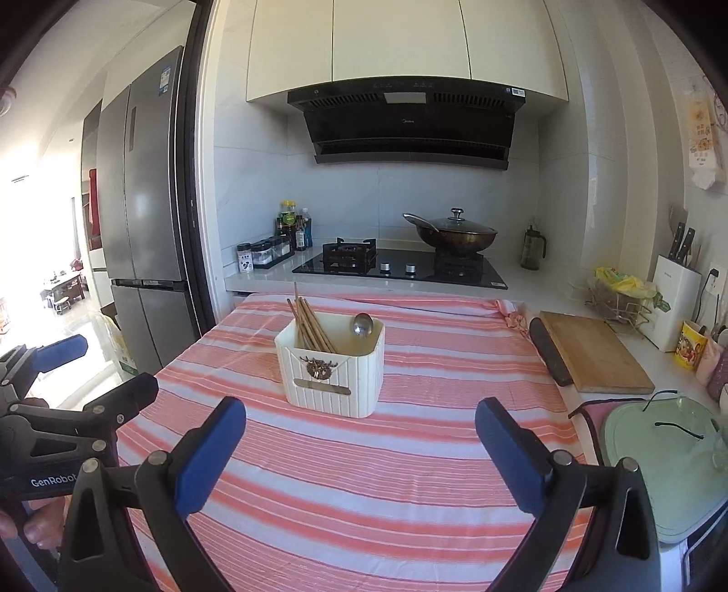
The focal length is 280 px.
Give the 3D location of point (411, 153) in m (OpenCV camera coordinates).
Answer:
(0.223, -0.691, 1.043)

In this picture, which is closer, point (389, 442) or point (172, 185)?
point (389, 442)

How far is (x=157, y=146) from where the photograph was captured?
0.730 metres

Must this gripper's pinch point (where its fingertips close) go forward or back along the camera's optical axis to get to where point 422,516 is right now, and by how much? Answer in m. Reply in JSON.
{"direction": "forward", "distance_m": 0.140}

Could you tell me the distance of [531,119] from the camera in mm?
878

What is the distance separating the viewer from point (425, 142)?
0.985m

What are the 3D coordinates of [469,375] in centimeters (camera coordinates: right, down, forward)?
(21.9, 11.9, 51.7)

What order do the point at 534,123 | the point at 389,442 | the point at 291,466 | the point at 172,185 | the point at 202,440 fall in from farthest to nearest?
the point at 534,123 > the point at 172,185 > the point at 389,442 > the point at 291,466 > the point at 202,440

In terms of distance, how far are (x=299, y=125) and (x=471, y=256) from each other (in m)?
1.064

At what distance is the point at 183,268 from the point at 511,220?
4.703ft

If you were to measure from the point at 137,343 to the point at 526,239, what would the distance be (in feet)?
6.983

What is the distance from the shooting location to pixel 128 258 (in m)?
1.008

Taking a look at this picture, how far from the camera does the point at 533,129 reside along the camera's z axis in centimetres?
90.0

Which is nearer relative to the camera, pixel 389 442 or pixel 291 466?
pixel 291 466

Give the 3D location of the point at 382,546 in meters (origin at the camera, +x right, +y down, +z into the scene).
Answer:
(0.027, 0.261, 0.235)

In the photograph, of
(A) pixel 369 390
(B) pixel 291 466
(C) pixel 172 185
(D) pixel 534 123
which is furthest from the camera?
(D) pixel 534 123

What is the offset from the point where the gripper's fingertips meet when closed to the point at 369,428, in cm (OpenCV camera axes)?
(1.4, 14.0, 28.0)

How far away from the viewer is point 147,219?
876mm

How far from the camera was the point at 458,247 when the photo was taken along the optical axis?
0.894 metres

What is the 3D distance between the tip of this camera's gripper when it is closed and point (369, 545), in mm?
249

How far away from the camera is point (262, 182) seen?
3.578 ft

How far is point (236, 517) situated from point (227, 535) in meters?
0.030

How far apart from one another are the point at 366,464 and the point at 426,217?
45.19 inches

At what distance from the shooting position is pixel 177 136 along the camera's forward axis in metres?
0.672

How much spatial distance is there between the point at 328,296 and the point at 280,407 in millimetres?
453

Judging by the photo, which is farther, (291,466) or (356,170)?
(356,170)

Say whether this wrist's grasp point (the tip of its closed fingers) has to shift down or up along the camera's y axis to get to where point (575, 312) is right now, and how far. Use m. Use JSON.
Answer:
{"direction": "up", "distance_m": 0.043}
